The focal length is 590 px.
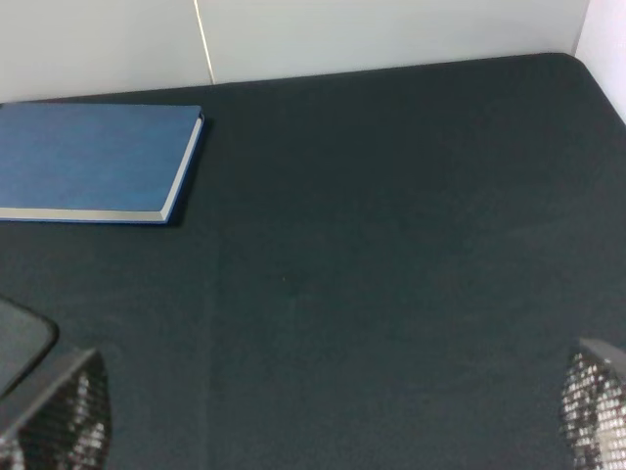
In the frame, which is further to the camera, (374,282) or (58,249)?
(58,249)

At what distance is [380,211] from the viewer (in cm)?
49.5

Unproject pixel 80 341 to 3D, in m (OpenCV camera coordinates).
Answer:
(-0.168, 0.075, 0.430)

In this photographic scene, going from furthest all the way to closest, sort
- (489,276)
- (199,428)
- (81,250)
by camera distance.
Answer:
(81,250), (489,276), (199,428)

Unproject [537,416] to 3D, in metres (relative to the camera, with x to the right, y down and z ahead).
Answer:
(0.136, 0.110, 0.369)

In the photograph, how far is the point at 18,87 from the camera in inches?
24.78

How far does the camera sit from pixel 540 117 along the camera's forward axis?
0.569 meters

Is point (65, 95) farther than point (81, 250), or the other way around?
point (65, 95)

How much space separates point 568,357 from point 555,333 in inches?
0.77

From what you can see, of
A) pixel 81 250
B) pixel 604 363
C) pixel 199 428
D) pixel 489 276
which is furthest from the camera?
pixel 81 250

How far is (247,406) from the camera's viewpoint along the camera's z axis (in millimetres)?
386

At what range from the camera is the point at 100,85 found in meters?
0.635

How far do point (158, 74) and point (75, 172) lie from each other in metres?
0.159

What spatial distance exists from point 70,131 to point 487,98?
40.5 cm

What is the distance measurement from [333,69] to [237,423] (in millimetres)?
405

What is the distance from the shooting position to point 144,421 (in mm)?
386

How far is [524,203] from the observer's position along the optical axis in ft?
1.615

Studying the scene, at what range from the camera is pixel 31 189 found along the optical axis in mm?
519

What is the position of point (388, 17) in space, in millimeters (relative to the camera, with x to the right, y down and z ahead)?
(74, -221, 606)

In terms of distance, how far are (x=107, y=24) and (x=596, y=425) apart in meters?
0.589

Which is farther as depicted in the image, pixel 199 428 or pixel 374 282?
pixel 374 282

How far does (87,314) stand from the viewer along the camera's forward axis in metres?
0.446

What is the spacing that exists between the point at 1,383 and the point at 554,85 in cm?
55.2
